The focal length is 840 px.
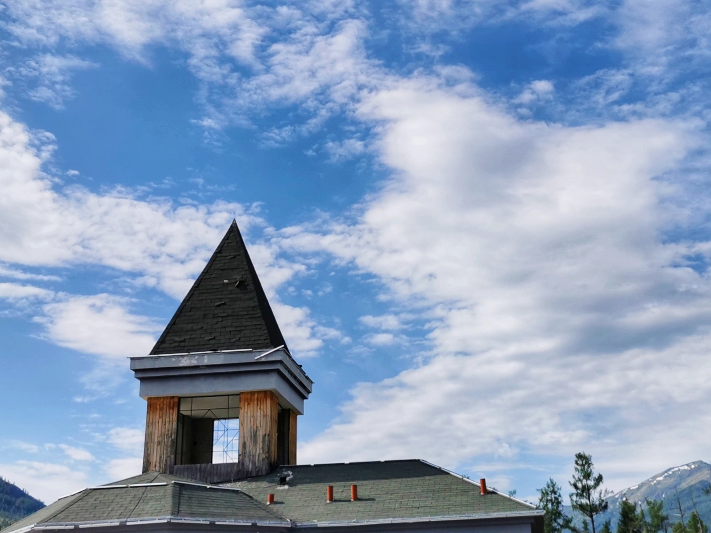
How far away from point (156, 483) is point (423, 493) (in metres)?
6.99

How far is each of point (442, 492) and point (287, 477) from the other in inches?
201

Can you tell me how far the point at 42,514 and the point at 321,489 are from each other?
7.18m

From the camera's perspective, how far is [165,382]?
26938 millimetres

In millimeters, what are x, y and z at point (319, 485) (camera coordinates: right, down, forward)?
(-997, 6345, 24260)

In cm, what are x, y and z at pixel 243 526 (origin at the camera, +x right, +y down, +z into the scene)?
(-270, 637, 2067)

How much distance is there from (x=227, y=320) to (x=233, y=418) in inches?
129

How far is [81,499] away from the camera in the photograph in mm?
21687

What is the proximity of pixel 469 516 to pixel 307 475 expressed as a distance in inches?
252

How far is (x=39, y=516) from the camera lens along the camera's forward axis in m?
22.1

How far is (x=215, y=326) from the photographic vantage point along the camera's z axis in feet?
93.2

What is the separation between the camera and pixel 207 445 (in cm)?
2877

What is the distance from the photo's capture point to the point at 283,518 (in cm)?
2187

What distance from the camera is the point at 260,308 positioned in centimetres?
2889

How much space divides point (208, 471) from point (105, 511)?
5.92 m

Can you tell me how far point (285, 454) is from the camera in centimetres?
2802

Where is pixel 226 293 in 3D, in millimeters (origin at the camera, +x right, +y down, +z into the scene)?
(-4392, 977, 29609)

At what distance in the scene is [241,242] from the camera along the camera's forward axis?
3141cm
